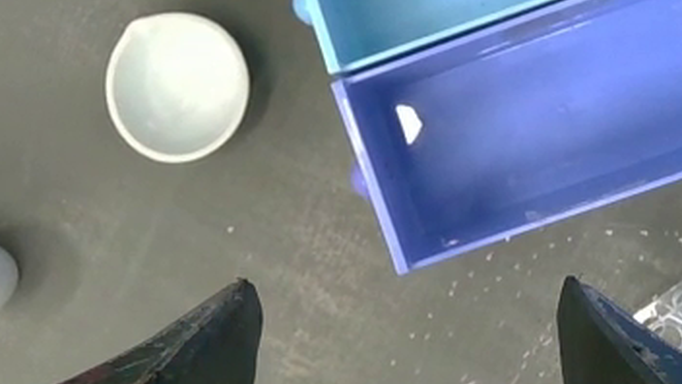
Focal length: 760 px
### Tell me which way, left or right, the TCP should go for the glossy blue plastic bin seen at (681,70).
a. right
b. left
a.

### Would a 0.08m advance of the TCP along its approach vector fall short of the glossy blue plastic bin seen at (681,70)?
a. No
b. Yes
b.

